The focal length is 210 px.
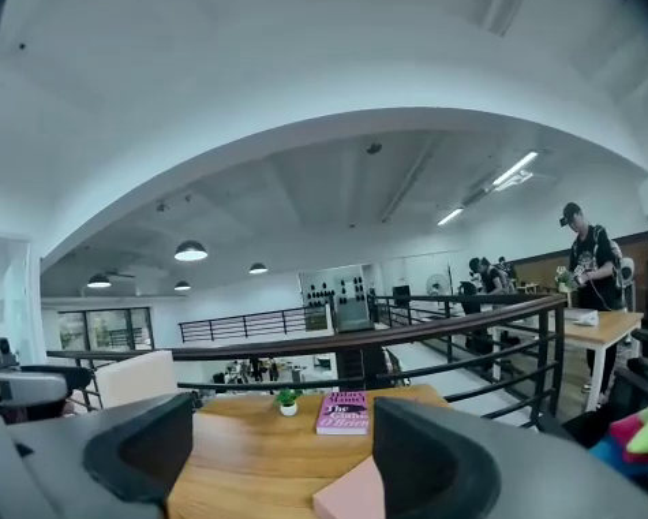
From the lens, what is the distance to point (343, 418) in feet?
1.795

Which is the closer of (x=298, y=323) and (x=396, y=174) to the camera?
(x=396, y=174)

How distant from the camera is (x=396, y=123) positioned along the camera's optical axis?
1171 millimetres

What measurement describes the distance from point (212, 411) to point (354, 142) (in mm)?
3746

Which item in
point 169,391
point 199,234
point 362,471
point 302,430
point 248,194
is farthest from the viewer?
point 199,234

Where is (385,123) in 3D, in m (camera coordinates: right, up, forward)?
(0.383, 0.806, 1.161)

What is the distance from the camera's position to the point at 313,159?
347.5 centimetres

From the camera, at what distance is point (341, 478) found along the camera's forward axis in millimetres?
277

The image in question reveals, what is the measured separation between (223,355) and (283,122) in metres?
1.322

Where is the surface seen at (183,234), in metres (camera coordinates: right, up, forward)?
(-3.547, 0.770, 4.558)

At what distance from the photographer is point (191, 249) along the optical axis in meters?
2.652

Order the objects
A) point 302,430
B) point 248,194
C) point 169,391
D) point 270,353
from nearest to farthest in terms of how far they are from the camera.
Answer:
point 169,391
point 302,430
point 270,353
point 248,194

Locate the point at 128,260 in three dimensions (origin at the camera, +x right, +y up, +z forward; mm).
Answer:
(-5229, 199, 4113)

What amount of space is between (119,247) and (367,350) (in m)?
6.265

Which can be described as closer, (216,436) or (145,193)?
(216,436)

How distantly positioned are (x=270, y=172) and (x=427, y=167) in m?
3.000

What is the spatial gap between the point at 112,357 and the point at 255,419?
54.84 inches

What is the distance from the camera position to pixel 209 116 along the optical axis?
1.121 m

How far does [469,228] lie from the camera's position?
572.9cm

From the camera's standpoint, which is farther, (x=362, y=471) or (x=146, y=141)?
(x=146, y=141)

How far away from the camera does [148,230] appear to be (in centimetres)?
373.4

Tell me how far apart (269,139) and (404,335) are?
4.151ft

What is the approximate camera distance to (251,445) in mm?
438
